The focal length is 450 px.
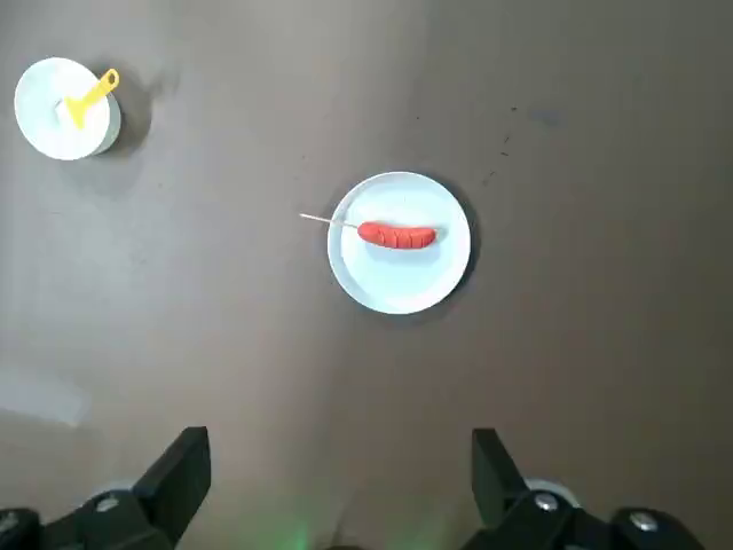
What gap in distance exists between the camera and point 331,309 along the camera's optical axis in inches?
23.98

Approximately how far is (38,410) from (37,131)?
40.2 cm

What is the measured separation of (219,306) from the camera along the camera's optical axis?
0.616 m

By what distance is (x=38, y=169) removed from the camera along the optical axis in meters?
0.596

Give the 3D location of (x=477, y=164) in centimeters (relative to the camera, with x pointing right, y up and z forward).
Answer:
(14.0, 14.5, 56.9)

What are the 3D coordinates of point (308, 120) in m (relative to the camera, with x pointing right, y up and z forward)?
(-0.076, 0.201, 0.570)

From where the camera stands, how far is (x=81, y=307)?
0.625 metres

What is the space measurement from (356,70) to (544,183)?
28.0 cm

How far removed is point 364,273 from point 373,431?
230mm

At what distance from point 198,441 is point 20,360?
2.269ft

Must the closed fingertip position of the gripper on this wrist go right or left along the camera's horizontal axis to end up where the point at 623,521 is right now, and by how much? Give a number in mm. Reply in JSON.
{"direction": "right", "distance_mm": 61}

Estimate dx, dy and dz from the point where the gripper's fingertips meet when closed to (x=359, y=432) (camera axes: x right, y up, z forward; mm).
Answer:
(-4, -169, 481)

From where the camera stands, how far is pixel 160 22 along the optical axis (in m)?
0.558

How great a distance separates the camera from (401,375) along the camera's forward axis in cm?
62.0

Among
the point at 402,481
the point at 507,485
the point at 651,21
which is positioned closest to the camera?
the point at 507,485

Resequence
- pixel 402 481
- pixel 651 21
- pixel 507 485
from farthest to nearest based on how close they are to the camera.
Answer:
pixel 402 481 > pixel 651 21 > pixel 507 485

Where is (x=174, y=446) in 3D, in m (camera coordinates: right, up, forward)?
(-0.055, -0.048, 0.124)

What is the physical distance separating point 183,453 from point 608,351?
614mm

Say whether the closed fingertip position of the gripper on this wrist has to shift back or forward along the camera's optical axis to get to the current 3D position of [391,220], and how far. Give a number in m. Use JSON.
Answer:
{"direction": "forward", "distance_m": 0.425}

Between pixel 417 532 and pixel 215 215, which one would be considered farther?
pixel 417 532

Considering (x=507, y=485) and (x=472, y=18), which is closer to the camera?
(x=507, y=485)

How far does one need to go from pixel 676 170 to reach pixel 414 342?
15.81 inches

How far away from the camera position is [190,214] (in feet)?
1.958

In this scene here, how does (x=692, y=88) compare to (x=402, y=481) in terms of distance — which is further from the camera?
(x=402, y=481)

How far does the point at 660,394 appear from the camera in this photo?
606 mm

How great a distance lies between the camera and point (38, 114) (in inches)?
22.08

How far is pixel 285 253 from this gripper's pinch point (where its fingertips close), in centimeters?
46.4
